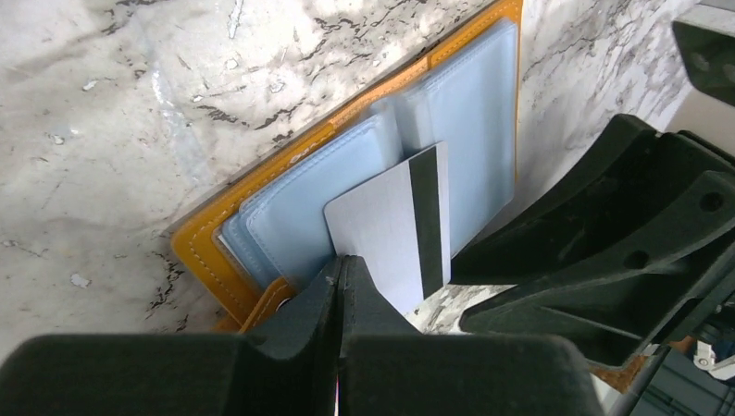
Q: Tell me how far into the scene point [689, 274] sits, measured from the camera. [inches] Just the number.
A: 6.4
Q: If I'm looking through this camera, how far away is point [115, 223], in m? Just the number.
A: 0.096
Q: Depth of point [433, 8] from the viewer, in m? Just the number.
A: 0.137
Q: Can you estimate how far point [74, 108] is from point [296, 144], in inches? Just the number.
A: 2.2
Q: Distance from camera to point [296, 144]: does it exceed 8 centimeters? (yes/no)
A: yes
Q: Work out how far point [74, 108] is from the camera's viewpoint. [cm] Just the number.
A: 8.1
